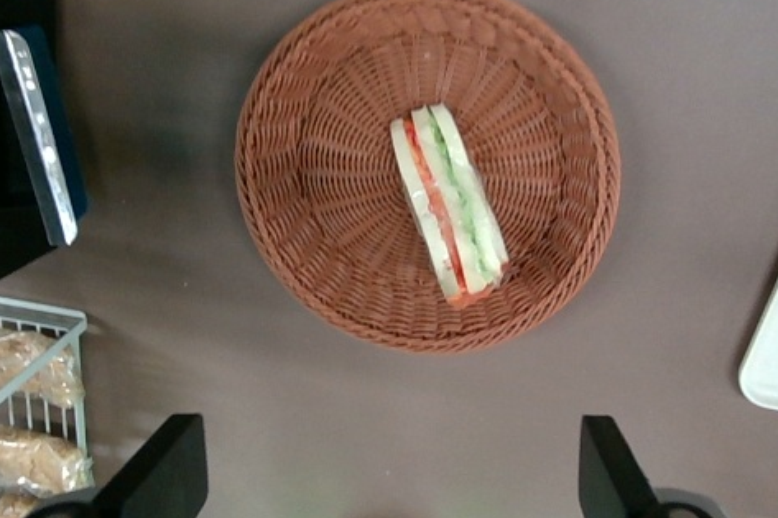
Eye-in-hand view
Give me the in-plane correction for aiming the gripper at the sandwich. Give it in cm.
1.9 cm to the right, then 1.0 cm up
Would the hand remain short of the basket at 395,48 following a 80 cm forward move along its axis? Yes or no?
No
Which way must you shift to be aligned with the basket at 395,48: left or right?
Left
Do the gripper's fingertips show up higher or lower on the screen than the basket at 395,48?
Lower
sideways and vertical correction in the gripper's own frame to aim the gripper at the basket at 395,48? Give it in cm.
2.4 cm to the left, then 12.8 cm up
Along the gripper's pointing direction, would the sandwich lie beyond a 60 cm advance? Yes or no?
No
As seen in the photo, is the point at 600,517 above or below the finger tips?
Below
